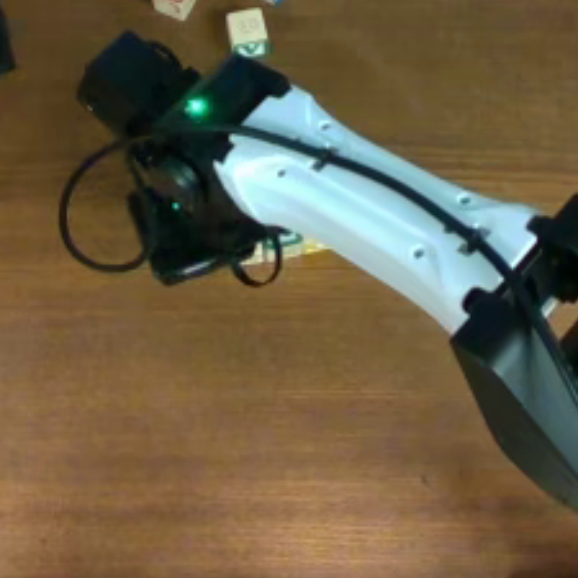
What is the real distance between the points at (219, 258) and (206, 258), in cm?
0.9
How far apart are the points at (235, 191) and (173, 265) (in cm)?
17.8
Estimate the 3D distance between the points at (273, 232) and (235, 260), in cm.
3.5
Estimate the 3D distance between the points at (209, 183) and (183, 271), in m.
0.160
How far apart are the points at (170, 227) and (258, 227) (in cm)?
6.0
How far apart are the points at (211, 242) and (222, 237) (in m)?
0.011
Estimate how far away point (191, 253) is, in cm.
79.3
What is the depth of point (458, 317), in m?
0.514
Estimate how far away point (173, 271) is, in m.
0.786
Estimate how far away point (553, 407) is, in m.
0.493
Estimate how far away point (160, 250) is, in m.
0.791
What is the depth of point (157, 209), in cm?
80.3
